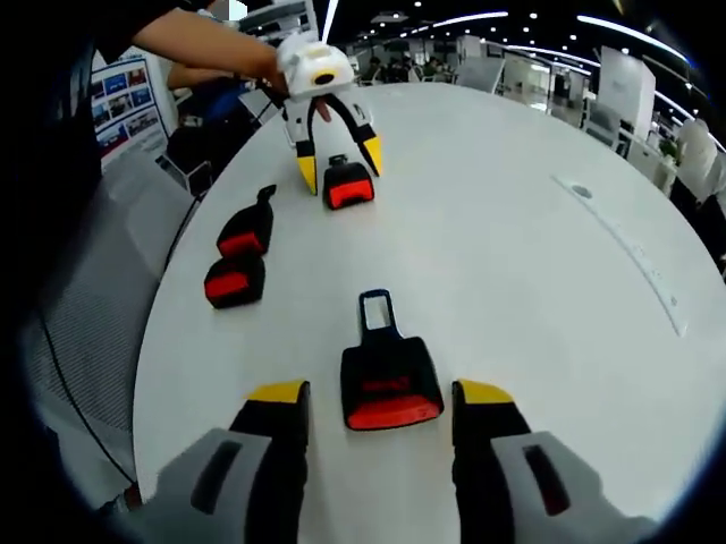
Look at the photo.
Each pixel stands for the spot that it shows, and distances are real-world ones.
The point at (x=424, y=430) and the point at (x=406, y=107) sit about 30.6 inches from each other.
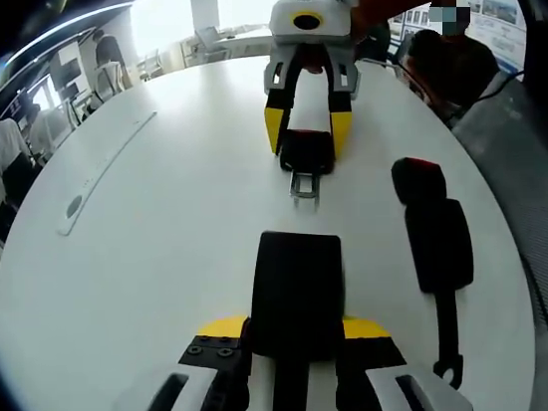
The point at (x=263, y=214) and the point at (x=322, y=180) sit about 2.6 inches from each other.
